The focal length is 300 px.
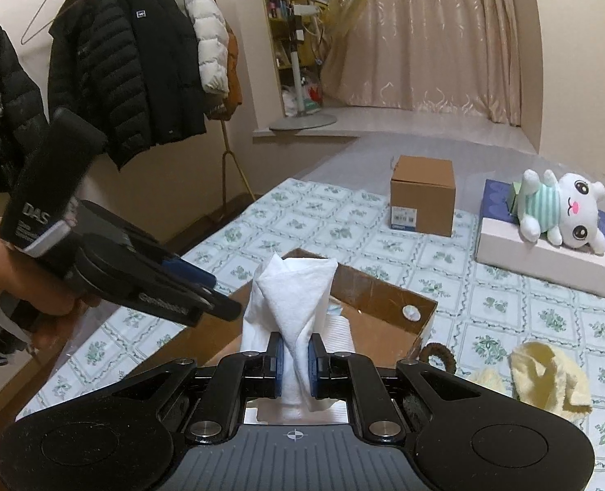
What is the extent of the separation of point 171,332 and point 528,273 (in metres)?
0.576

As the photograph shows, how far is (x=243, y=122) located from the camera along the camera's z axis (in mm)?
1658

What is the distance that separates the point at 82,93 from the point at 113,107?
22.1 centimetres

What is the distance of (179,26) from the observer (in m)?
0.751

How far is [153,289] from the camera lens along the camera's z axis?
15.3 cm

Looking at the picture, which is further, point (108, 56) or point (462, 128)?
point (462, 128)

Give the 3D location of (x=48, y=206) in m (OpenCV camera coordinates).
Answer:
(-0.127, -0.023, 0.113)

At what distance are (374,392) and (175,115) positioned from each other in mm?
963

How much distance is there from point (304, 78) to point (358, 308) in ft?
6.258

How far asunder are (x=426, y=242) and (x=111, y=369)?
0.561 meters

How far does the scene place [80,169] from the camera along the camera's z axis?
0.120m

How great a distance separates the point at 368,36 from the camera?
168.9 cm

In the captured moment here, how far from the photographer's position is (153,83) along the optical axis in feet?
2.406

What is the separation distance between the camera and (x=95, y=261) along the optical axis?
0.130m

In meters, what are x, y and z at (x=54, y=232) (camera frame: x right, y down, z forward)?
(-0.127, -0.009, 0.119)

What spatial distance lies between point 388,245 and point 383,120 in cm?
126.7

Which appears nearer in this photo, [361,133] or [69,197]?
[69,197]

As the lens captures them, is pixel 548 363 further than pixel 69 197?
Yes

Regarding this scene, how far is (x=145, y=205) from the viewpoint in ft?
4.389

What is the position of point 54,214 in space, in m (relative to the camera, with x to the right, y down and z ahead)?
(-0.126, -0.019, 0.117)

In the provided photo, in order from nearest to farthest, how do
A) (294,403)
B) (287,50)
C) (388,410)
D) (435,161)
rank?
(388,410)
(294,403)
(435,161)
(287,50)

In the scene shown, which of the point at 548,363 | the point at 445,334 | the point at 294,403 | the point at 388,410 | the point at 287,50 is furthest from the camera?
the point at 287,50

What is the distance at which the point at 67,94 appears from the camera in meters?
0.791
